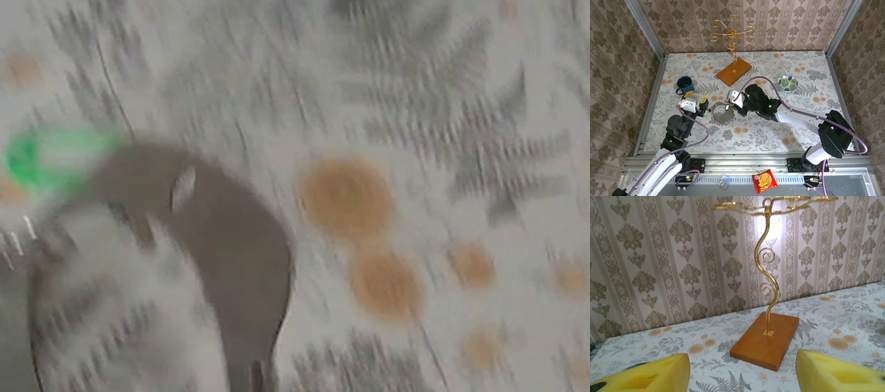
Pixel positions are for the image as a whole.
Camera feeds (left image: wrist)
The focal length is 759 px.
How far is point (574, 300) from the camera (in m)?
0.304
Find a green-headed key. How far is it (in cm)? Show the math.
Pixel: (61, 155)
Edge pixels: (4, 161), (95, 161)
Apparent size = 95 − 4 = 91 px
Physical size ≈ 3.4 cm
Depth = focal length × physical size ÷ apparent size = 759 × 3.4 ÷ 91 = 28.4 cm
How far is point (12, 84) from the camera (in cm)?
30.1
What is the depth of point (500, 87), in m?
0.353
